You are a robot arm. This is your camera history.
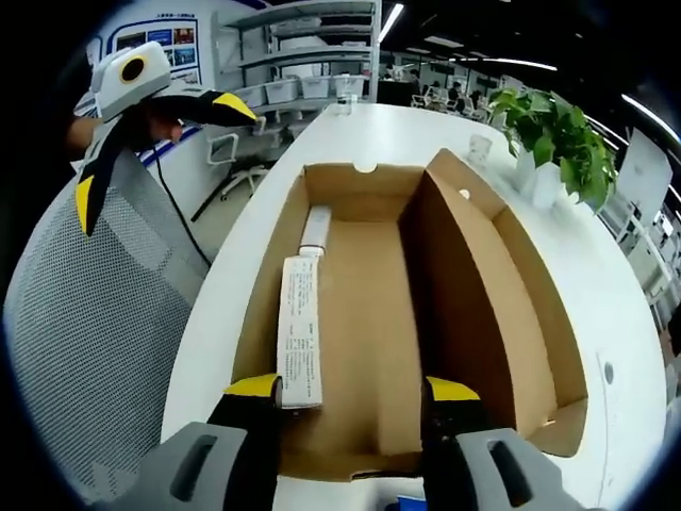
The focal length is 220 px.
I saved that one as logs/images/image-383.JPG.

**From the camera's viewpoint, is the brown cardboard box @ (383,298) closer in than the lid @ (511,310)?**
no

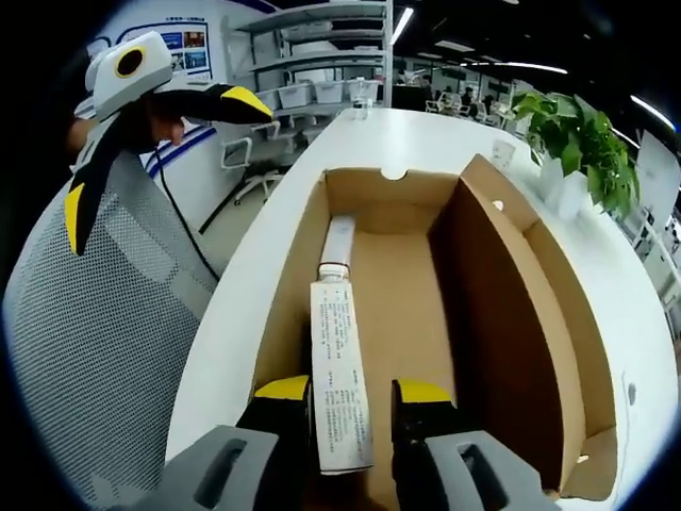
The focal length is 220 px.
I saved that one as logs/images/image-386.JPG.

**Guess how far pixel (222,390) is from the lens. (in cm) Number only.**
15.6

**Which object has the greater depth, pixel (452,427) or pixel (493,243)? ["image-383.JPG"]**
pixel (493,243)

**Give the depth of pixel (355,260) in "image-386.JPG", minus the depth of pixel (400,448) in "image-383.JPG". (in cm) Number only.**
11.0

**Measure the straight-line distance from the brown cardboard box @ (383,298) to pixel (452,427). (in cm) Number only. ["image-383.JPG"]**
17.1

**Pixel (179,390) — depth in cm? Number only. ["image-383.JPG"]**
15.5

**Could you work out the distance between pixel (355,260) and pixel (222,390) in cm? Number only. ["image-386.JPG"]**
19.2

